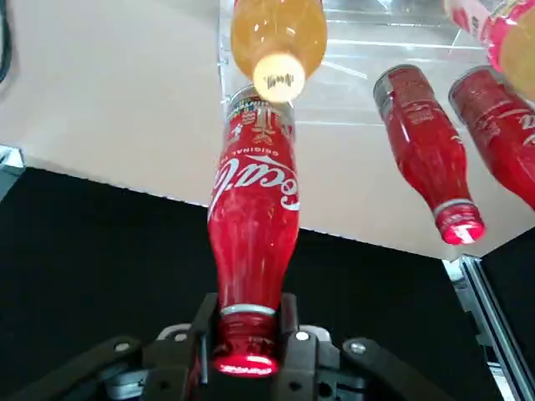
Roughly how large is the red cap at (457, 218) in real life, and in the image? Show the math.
Actual size ≈ 2.7 cm
Endpoints: (452, 205), (468, 243)
Size in the image = √((468 − 452)² + (243 − 205)²) = 41 px
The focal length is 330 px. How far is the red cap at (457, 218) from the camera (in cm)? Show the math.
Depth = focal length × actual size ÷ size in the image = 330 × 2.7 ÷ 41 = 21.7 cm
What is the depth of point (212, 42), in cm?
45.4
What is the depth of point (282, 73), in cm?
17.6
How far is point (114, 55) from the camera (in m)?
0.470
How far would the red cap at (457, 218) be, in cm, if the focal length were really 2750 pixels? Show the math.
Depth = focal length × actual size ÷ size in the image = 2750 × 2.7 ÷ 41 = 181.1 cm
